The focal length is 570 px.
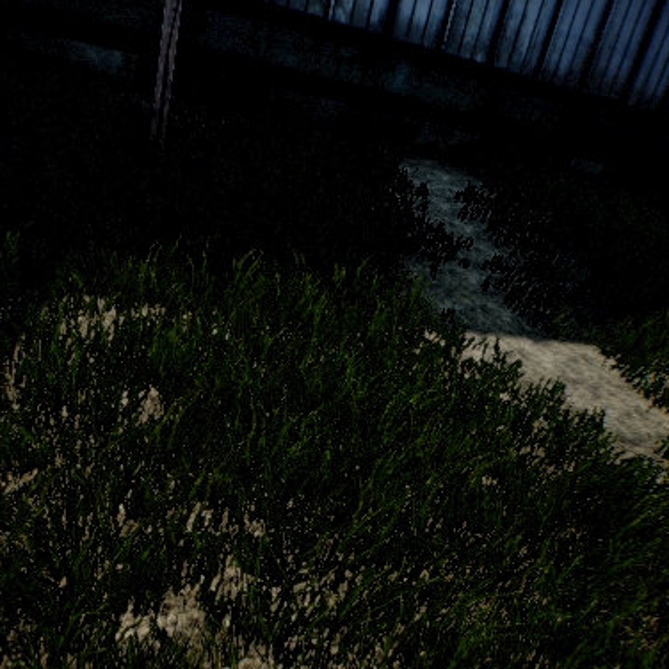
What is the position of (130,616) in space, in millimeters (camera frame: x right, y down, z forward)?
(-1157, 1593, 3071)

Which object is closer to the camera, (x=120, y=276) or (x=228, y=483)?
(x=228, y=483)

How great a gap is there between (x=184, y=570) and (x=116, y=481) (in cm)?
69

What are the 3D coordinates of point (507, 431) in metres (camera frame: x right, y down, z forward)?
(1.53, 0.89, 5.24)

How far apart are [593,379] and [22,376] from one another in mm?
6271

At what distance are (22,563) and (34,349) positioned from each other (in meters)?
2.18

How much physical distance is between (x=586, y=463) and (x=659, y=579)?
3.26ft

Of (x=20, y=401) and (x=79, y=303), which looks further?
(x=79, y=303)

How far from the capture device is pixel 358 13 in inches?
516

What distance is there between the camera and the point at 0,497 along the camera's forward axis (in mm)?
3124

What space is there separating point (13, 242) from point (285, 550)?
13.9 feet

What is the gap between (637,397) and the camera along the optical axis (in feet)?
23.4

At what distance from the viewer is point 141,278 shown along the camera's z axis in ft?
17.1

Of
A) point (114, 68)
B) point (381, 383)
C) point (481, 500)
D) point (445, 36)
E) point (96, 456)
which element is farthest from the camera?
point (445, 36)

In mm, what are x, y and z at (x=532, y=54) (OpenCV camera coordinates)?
(4870, -6970, 14927)

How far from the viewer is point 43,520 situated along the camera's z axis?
3195 mm

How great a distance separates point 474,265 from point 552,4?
30.6 feet

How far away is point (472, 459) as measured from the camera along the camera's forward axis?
443 centimetres

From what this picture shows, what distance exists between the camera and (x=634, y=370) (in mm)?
7191

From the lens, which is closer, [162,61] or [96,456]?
[96,456]

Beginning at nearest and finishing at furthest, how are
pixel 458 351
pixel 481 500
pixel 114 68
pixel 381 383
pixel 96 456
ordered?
pixel 96 456 < pixel 481 500 < pixel 381 383 < pixel 458 351 < pixel 114 68

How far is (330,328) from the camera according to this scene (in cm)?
572

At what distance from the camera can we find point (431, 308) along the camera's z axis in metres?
7.49
